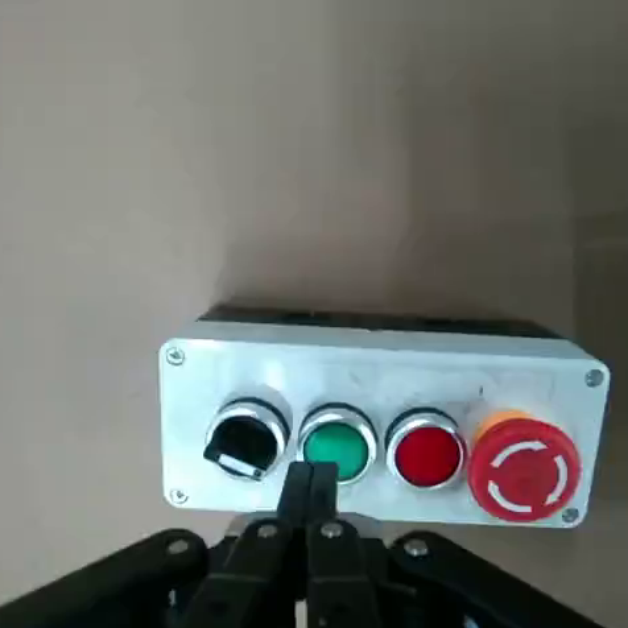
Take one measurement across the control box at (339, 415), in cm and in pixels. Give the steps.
True size ≈ 16.7 cm
Edge pixels: (161, 408), (600, 427)
Apparent size = √((600 − 161)² + (427 − 408)²) = 439 px
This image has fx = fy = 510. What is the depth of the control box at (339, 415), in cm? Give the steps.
Distance = focal length × true size / apparent size = 510 × 16.7 / 439 = 19.4 cm
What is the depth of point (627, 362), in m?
0.257
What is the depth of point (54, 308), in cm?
25.4
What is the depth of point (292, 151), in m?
0.236
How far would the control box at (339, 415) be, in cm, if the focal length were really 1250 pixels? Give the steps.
Distance = focal length × true size / apparent size = 1250 × 16.7 / 439 = 47.6 cm
